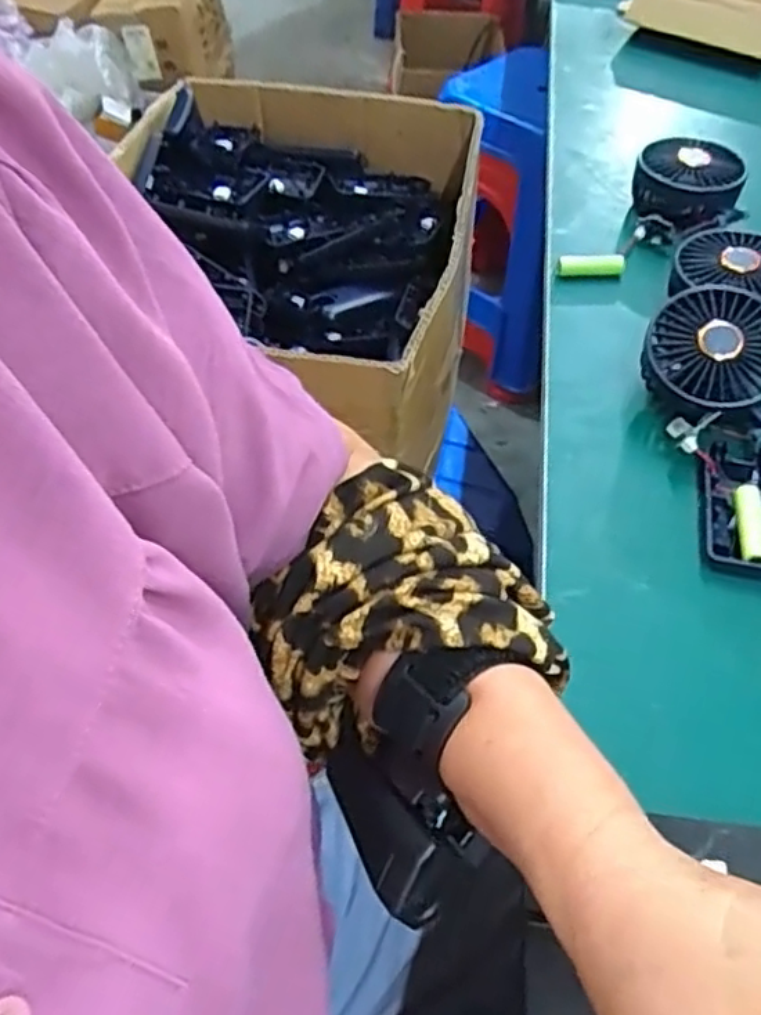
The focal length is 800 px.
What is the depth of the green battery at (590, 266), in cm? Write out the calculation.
Opposite edges: (556, 267), (625, 266)
True span ≈ 5.5 cm
Span in the image = sqrt((625 - 556)^2 + (267 - 266)^2) = 69 px
Distance from the camera = focal length * true span / span in the image = 800 * 5.5 / 69 = 63.8 cm
